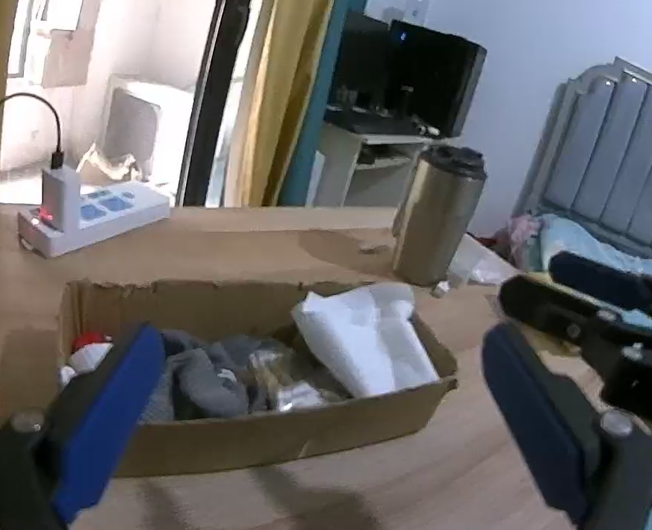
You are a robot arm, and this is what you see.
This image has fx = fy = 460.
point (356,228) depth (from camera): 68.2 centimetres
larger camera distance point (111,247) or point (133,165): point (133,165)
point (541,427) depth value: 8.4 centimetres
